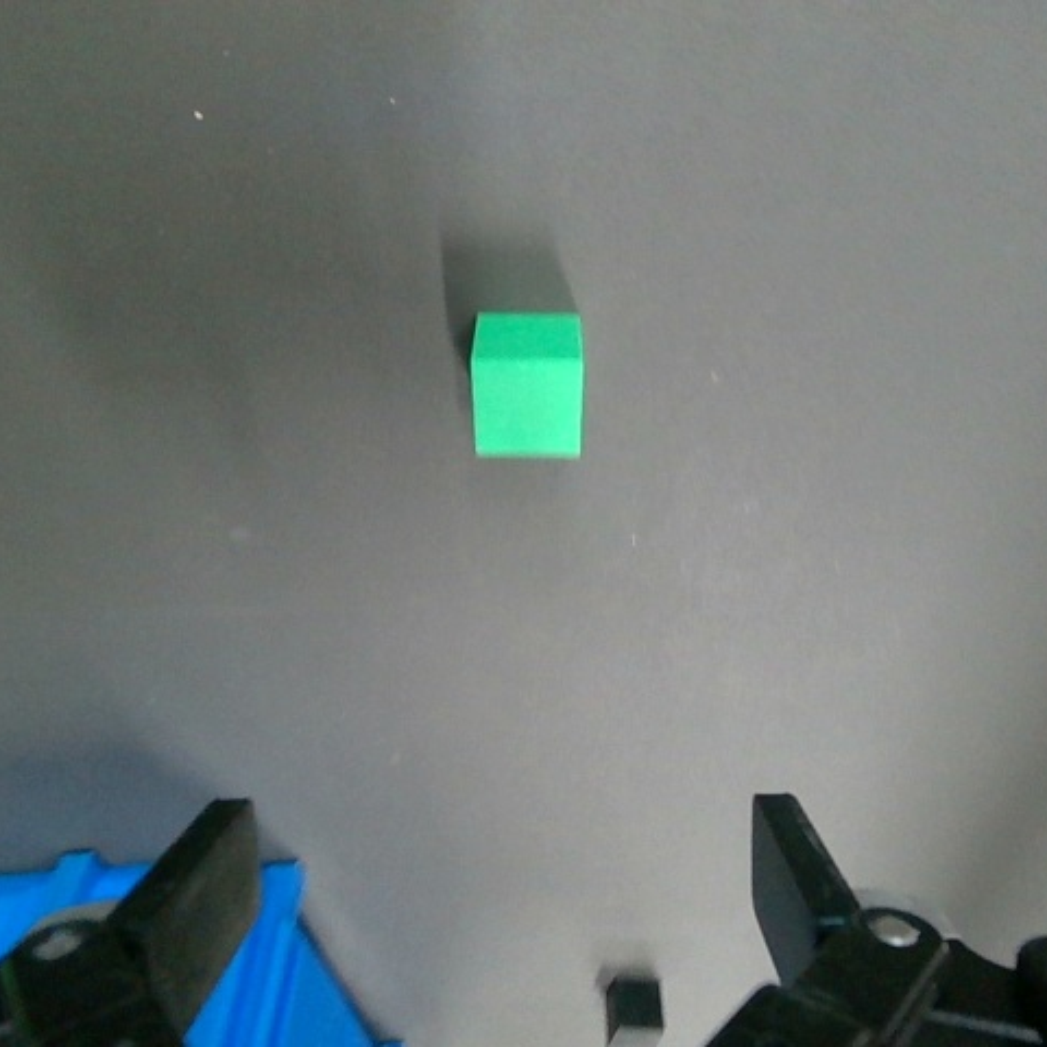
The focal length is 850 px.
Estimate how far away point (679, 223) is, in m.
0.267
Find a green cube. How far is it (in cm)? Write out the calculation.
Pixel: (526, 354)
Edges: (527, 315), (527, 456)
Size in the image = 456 - 315 = 141 px
True size: about 4.7 cm
Depth = focal length * true size / size in the image = 850 * 4.7 / 141 = 28.3 cm
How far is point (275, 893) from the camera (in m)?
0.481
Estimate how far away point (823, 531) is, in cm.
34.6
